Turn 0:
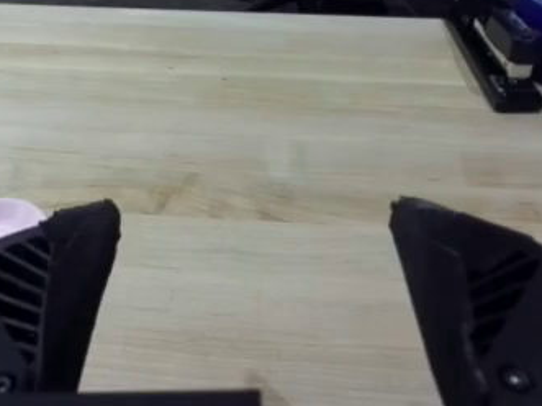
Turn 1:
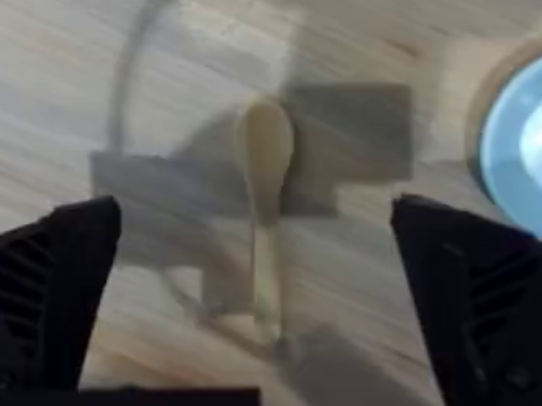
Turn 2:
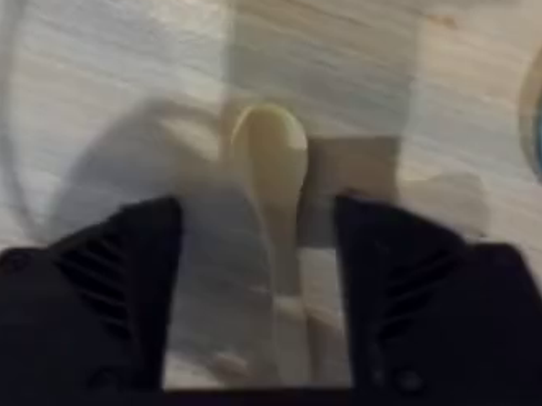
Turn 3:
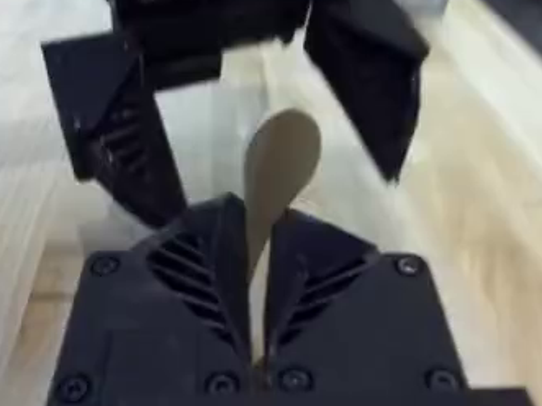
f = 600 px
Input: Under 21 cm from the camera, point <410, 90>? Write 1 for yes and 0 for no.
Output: 0
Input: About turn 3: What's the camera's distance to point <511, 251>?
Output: That's 35.4 cm.
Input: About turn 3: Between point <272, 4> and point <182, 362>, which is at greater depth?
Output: Farther: point <272, 4>
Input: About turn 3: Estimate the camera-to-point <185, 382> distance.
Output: It's roughly 11.1 cm from the lens.
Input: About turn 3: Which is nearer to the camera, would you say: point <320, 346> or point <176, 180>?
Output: Point <320, 346> sits closer.
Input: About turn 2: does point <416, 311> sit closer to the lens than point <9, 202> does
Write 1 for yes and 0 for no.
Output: 1
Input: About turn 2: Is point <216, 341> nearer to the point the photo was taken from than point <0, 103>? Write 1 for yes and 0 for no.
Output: 0
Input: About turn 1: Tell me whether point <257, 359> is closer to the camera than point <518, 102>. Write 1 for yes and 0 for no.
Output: 0
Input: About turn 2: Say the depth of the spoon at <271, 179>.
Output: Depth: 19.9 cm.
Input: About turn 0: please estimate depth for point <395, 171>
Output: 44.6 cm.
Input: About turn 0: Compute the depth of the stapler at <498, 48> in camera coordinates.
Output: The stapler at <498, 48> sits about 51.3 cm away.
